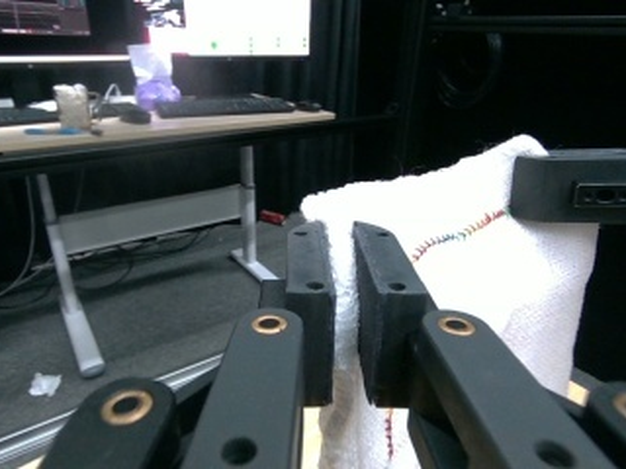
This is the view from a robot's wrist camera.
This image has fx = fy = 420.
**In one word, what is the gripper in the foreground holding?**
Towel

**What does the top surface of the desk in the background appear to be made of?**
The desk's top surface appears to be made of wood or a wood-like laminate.

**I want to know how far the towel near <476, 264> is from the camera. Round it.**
Depth: 12 cm.

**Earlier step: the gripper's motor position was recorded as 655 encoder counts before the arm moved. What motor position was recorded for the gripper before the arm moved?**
655 encoder counts

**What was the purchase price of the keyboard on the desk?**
The photo cannot show that.

